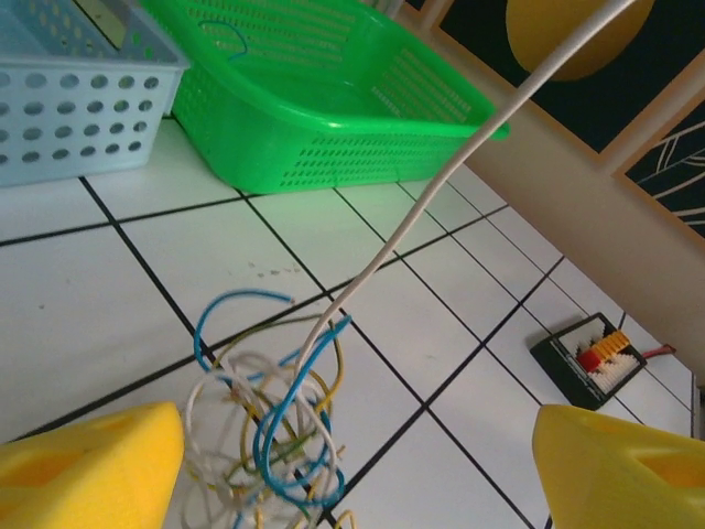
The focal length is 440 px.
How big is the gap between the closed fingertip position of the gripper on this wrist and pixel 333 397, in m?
0.161

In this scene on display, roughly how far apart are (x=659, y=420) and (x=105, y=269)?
1.585ft

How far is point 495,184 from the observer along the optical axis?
26.40 inches

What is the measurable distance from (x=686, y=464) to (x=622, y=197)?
1.993 ft

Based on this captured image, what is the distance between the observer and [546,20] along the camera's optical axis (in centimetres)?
58.3

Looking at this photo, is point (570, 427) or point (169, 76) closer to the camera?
point (570, 427)

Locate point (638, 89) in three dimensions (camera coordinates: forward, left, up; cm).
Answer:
(54.3, -36.3, 22.3)

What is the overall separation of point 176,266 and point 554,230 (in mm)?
552

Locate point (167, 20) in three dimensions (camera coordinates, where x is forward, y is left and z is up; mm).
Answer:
(269, 114, 154)

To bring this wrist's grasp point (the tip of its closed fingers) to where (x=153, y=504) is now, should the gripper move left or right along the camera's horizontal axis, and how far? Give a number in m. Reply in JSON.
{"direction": "left", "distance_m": 0.039}

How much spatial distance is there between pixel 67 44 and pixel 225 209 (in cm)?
16.8

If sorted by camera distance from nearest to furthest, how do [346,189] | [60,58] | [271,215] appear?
[60,58]
[271,215]
[346,189]

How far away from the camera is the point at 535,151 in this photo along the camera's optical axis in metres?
0.629

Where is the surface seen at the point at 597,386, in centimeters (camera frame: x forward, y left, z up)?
(36.0, -20.6, -9.9)

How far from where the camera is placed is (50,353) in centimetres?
19.4

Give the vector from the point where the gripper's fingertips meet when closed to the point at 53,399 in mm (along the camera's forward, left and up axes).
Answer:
(89, 127, -22)

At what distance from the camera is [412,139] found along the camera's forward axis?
0.378m

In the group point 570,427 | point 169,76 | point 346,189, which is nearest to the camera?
point 570,427

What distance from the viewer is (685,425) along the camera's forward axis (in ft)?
1.404

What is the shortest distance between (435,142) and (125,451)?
387 millimetres

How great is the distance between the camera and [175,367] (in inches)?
8.60

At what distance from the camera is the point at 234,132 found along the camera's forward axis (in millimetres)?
290

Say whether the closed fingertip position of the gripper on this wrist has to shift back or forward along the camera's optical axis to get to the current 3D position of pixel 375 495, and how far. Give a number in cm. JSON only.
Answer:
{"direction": "forward", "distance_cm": 13.0}

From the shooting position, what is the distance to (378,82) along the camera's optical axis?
0.586 m

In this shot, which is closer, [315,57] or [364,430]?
[364,430]

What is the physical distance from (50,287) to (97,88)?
106mm

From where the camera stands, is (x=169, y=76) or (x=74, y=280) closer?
(x=74, y=280)
